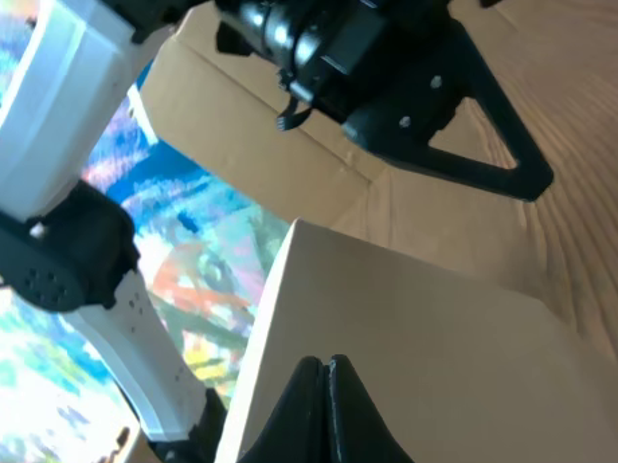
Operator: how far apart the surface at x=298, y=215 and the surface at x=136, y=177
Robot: roughly 0.385 m
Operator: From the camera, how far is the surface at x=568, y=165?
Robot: roughly 0.411 m
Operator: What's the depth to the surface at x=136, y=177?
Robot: roughly 1.014 m
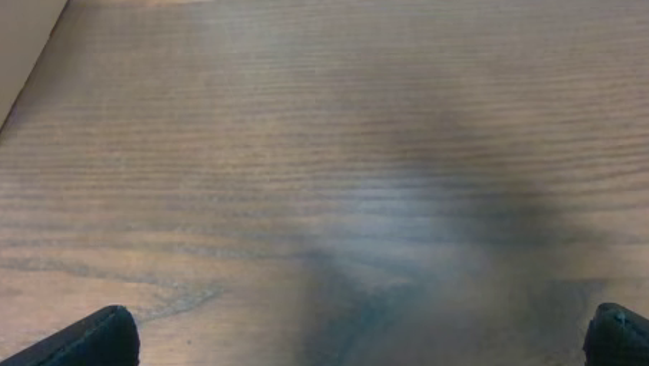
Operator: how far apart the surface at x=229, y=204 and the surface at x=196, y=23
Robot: roughly 0.124 m
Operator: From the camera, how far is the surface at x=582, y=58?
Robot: roughly 0.242 m
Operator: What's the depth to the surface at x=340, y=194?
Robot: roughly 0.214 m
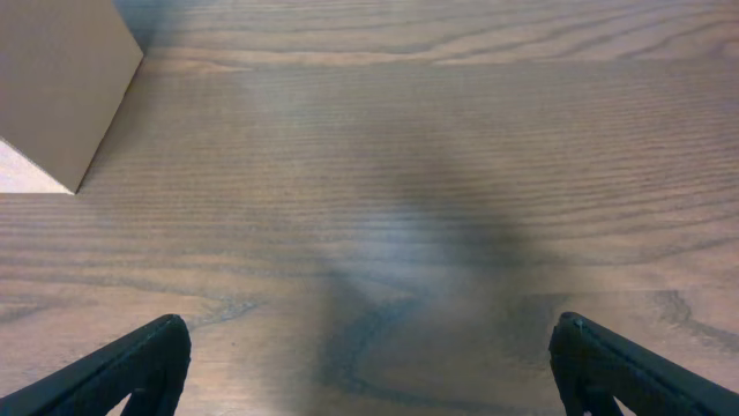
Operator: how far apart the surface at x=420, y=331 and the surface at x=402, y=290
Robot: roughly 0.022 m
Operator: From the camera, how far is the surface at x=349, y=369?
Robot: roughly 0.175 m
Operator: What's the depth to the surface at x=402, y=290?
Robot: roughly 0.194 m
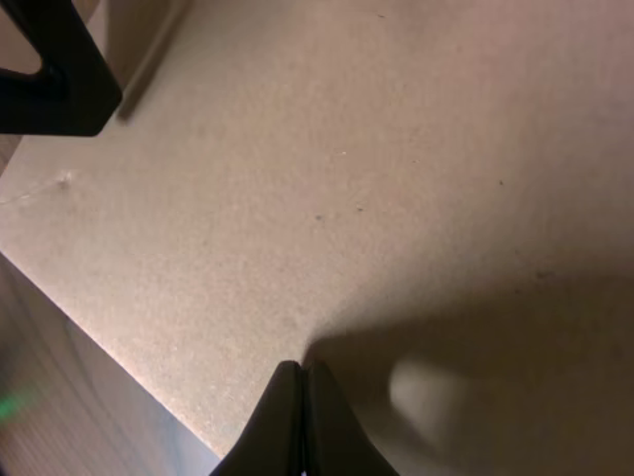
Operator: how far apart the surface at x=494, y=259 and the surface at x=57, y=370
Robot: roughly 0.304 m
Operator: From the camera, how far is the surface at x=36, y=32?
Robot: roughly 0.079 m
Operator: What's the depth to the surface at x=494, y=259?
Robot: roughly 0.094 m
